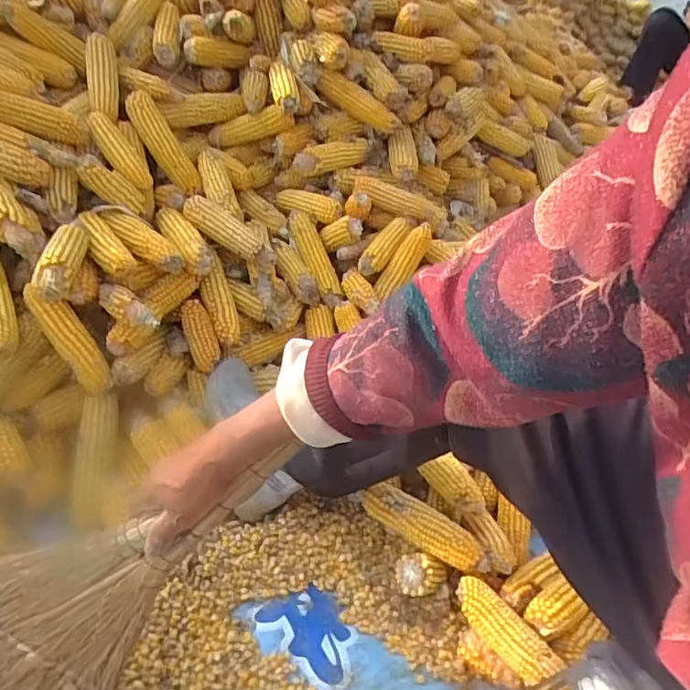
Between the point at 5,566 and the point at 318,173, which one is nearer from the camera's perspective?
the point at 5,566

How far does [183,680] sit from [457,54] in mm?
1063

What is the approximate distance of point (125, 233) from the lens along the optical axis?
31.17 inches

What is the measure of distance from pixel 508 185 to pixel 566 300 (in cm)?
101.6

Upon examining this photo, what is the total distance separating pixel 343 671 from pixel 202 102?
829 mm

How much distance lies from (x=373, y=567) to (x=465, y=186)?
2.455ft

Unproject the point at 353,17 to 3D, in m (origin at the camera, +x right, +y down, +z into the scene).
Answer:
(0.014, -0.523, 0.907)

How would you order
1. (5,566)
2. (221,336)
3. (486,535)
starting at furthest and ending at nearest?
(221,336), (486,535), (5,566)

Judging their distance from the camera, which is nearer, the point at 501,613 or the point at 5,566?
the point at 5,566

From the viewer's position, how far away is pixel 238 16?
89.7 centimetres

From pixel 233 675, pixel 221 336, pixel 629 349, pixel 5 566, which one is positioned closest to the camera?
pixel 629 349

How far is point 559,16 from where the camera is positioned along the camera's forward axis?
5.592ft

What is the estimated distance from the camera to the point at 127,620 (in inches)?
20.44

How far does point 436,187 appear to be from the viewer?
1.079m

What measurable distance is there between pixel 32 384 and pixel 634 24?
7.231 ft

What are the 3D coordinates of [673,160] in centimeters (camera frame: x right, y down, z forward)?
(11.7, -6.6, 20.2)

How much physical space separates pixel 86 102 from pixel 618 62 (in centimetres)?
180.2

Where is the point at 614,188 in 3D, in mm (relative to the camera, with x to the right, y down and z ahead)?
(121, -70, 254)

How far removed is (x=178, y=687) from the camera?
23.51 inches

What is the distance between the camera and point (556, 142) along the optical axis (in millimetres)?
1242

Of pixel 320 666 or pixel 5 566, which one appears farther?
pixel 320 666

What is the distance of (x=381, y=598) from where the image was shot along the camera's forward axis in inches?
27.38

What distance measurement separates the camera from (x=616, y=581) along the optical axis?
0.488m
